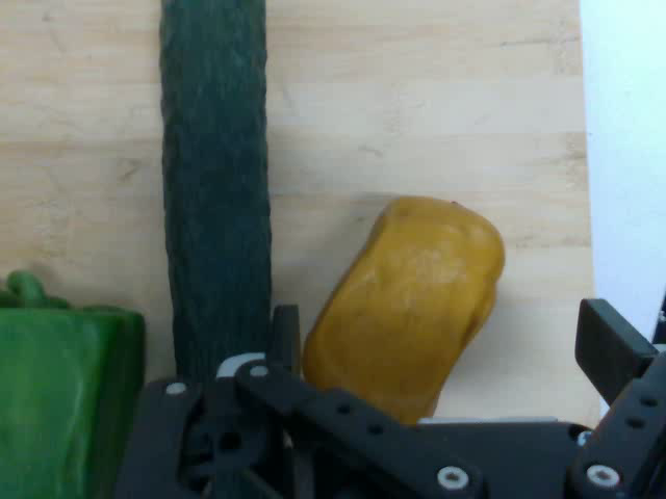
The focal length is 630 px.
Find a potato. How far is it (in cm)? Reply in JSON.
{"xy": [412, 303], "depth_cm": 21.0}
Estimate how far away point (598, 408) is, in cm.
25.3
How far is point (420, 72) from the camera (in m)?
0.27
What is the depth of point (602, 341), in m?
0.17
